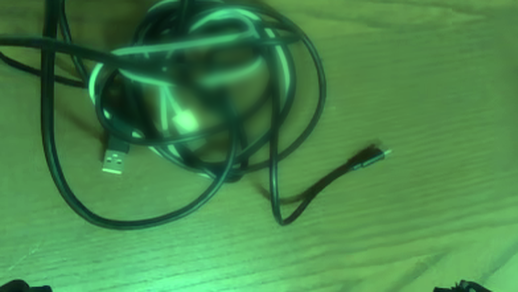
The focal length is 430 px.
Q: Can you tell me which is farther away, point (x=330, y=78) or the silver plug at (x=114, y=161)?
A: Point (x=330, y=78).
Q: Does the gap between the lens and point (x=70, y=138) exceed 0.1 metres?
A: Yes.
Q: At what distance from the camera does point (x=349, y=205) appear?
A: 0.317 metres.
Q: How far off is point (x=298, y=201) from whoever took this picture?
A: 0.304 metres.
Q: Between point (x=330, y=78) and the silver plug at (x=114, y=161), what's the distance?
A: 0.165 metres.
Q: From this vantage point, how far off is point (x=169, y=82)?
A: 0.229 metres.
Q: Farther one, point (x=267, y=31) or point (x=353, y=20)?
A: Point (x=353, y=20).
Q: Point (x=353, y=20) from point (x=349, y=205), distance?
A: 0.140 metres.
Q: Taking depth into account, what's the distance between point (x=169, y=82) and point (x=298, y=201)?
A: 0.129 metres.
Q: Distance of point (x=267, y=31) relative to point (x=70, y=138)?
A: 0.141 metres.
